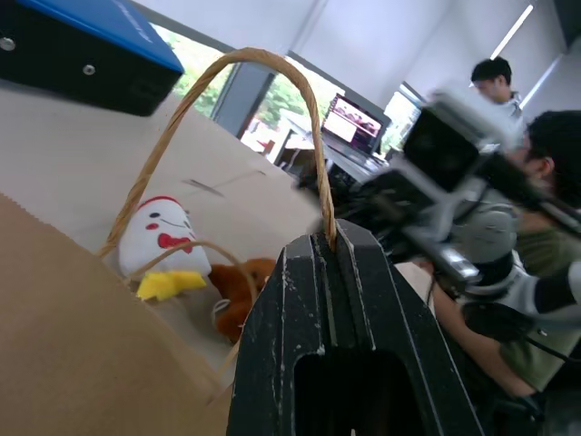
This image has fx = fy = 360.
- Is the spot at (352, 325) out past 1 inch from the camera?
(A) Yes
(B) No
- A
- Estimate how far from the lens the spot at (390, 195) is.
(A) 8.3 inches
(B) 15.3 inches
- A
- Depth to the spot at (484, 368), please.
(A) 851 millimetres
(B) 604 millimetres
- A
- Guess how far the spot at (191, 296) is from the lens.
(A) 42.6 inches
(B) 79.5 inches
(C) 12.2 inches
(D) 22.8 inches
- C
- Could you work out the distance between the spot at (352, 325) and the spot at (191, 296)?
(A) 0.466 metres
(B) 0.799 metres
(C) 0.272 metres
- C
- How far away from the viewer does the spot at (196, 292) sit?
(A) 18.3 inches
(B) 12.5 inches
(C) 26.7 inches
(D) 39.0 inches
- B
